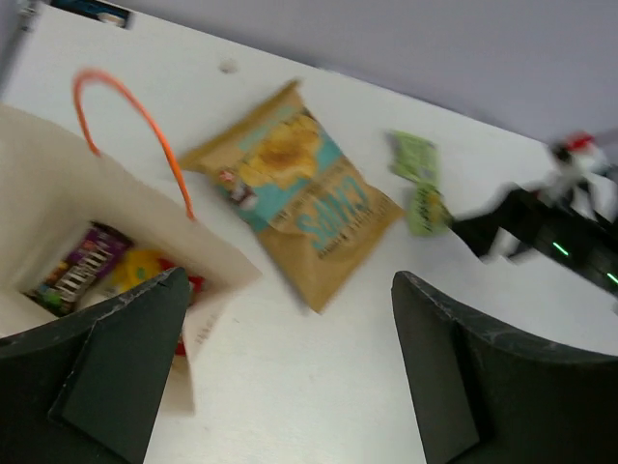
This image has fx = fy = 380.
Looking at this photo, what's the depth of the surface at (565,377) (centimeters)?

Its depth is about 5.1 centimeters.

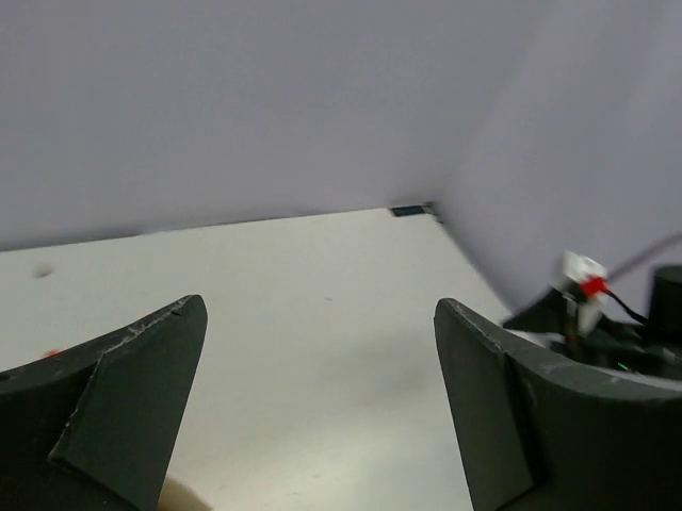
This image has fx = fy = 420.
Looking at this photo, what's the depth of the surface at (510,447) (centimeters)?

Its depth is about 8.5 centimeters.

